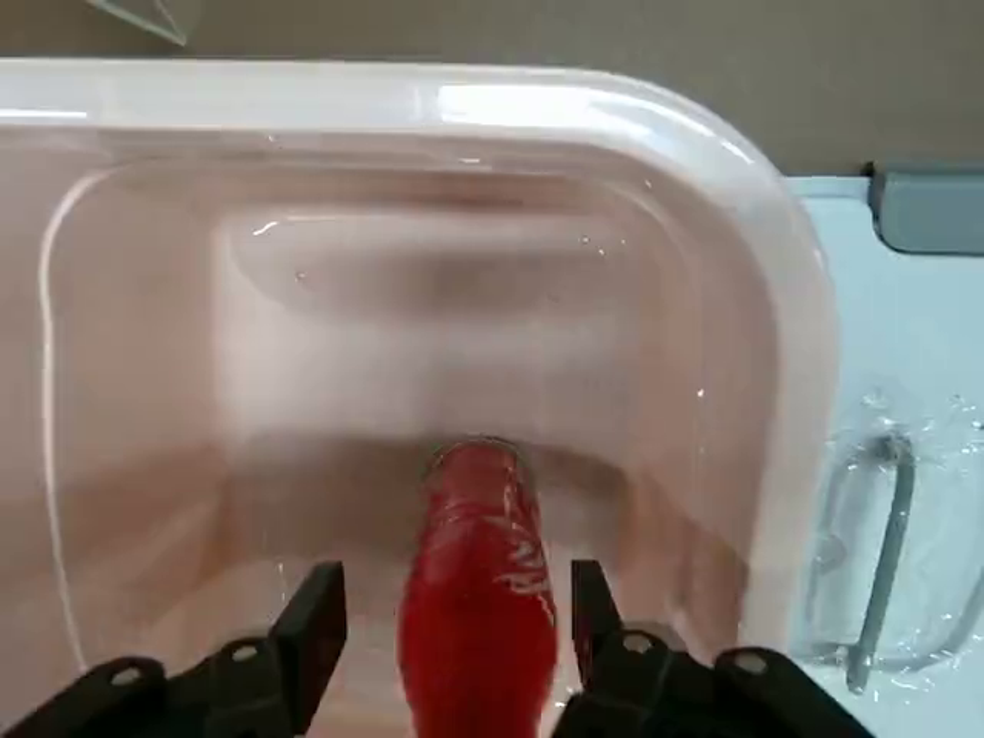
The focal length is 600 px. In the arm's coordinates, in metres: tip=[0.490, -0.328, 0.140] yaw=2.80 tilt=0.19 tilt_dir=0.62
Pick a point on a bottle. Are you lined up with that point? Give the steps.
Bottle: pixel (474, 598)
Where the gripper would land: (461, 580)
Offset right in the picture ~ 0.009 m
Offset up in the picture ~ 0.017 m (measured in the arm's xy plane; from this camera angle, the point appears below the landing spot)
Picture right, in the arm's axes = (cos(yaw), sin(yaw)) = (cos(2.80), sin(2.80)) = (-0.942, 0.335)
Picture up, in the arm's axes = (-sin(yaw), cos(yaw)) = (-0.335, -0.942)
Move = offset right * picture right + offset up * picture up = 0.009 * (-0.942, 0.335) + 0.017 * (-0.335, -0.942) = (-0.014, -0.013) m
Goal = tip + move = (0.490, -0.328) + (-0.014, -0.013) = (0.476, -0.341) m
Length of the move = sqrt((-0.014)**2 + (-0.013)**2) = 0.019 m
Lined up (within 0.02 m)? 0.019 < 0.02, so yes
